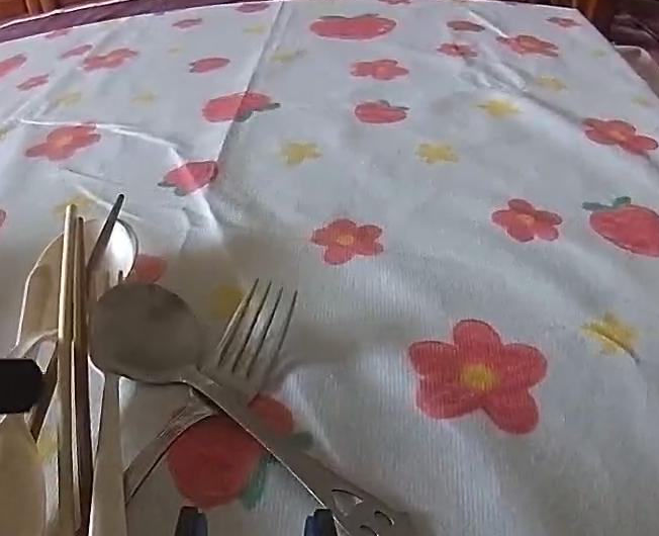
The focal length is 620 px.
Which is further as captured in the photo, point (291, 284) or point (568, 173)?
point (568, 173)

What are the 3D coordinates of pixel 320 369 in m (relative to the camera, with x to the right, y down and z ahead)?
(-0.003, 0.039, 0.241)

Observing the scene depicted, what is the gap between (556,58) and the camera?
49.9cm

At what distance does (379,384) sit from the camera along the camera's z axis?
23.5 centimetres

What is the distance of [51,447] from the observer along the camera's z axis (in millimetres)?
206

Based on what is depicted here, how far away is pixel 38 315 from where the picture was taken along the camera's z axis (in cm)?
24.7

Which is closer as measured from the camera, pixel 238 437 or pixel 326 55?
pixel 238 437

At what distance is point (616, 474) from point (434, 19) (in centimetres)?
49.0

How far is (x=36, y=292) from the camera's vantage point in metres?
0.26

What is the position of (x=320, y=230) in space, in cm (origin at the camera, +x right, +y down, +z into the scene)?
(-0.4, -1.9, 31.2)

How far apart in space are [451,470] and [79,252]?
18.0cm

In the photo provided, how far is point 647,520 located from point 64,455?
206mm

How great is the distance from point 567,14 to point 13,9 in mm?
1226

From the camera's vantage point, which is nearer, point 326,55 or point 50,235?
point 50,235

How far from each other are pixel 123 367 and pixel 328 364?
8.2cm

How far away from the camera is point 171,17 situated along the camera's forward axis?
640mm

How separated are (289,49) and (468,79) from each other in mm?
160

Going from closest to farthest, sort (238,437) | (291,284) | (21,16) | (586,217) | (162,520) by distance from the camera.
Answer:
(162,520)
(238,437)
(291,284)
(586,217)
(21,16)

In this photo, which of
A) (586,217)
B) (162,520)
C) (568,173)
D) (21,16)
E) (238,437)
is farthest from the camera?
(21,16)

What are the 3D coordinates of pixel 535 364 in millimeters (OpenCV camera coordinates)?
(83, 36, 240)

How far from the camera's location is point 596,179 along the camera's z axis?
1.132ft

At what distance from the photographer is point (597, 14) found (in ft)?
2.30

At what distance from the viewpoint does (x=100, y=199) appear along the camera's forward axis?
0.35 meters
